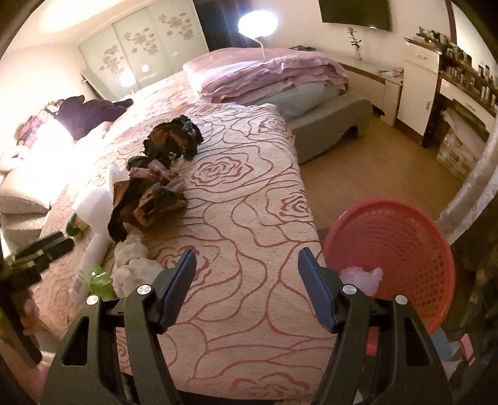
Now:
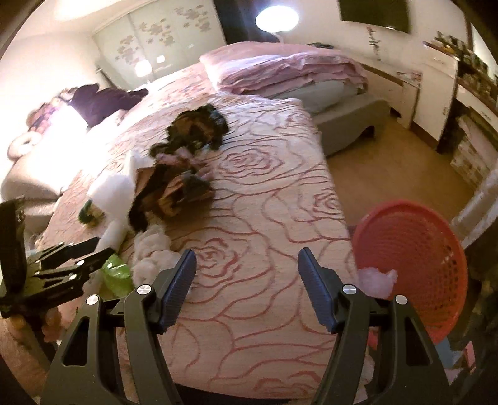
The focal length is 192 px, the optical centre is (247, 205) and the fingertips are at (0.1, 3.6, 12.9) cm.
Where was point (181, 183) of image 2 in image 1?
[152, 195]
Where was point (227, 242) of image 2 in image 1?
[198, 248]
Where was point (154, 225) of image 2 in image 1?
[132, 235]
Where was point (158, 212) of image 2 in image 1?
[135, 223]
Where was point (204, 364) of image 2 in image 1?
[181, 365]
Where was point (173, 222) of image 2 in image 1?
[150, 232]
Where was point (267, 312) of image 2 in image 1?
[237, 314]
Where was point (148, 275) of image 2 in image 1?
[124, 282]
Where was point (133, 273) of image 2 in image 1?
[113, 280]
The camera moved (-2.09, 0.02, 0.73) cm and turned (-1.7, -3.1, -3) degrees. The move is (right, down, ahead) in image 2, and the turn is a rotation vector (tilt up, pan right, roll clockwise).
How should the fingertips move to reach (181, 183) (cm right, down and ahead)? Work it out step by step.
Match in image 1: (152, 195)
Lens distortion: too large to triangulate
Depth by eye ≈ 15.7 cm
Right of the camera ≈ -5.6 cm
Down from the camera ≈ -1.9 cm
From the fingertips = (right, down, depth) - fingertips = (-5.6, -1.9, 15.7) - (0.1, 3.6, 12.9) = (-5.7, -5.5, 2.8) cm
Between the fingers? no
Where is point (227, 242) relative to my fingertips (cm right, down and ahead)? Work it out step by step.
Match in image 1: (198, 248)
Lens distortion: small
With the camera's turn undone = (198, 248) rotated by (1.7, 3.1, 3) degrees = (207, 239)
Parallax in x = 207 - 227 = -20 px
Pixels from centre = 207 - 247 = -40 px
Depth = (focal length * move right - pixels from centre * move ahead) / parallax = (192 * (-2.09) - (-40) * 0.73) / (-20) = (-401.28 - (-29.2)) / (-20) = -372.08 / (-20) = 18.6 cm
Right of the camera = (x - centre x) * depth / focal length = (227 - 247) * 18.6 / 192 = -1.9 cm
Down from the camera = (y - centre y) * depth / focal length = (242 - 205) * 18.6 / 192 = 3.6 cm
From the fingertips = (right, down, depth) - fingertips = (-1.9, 3.6, 18.6) - (0.1, 3.6, 12.9) = (-2.0, 0.0, 5.7) cm
Between the fingers? no
